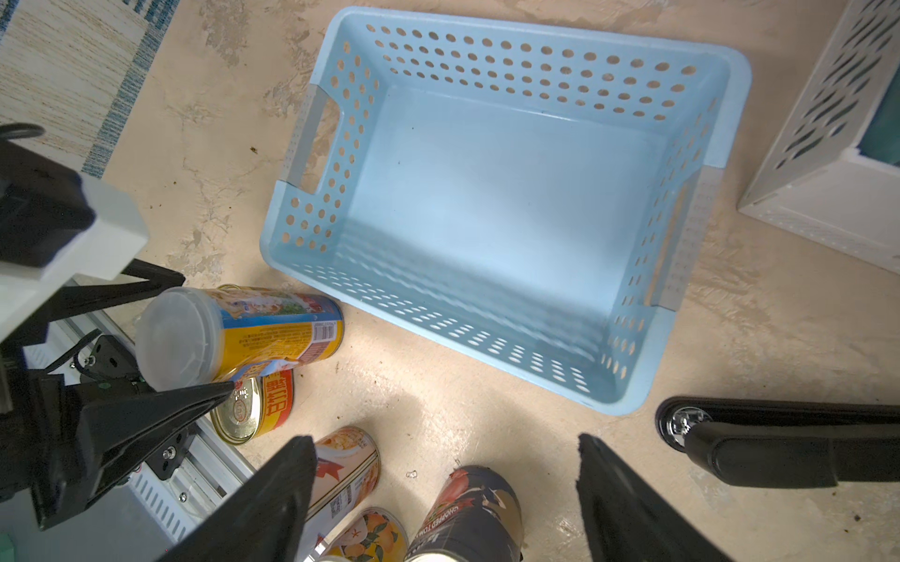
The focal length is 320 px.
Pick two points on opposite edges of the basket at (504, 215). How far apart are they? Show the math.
Actual size ≈ 30.2 cm
Edges: (301, 111), (701, 242)
Size in the image = √((701 − 301)² + (242 − 111)²) = 421 px
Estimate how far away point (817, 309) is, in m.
0.227
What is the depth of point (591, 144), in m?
0.279
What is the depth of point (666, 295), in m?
0.182
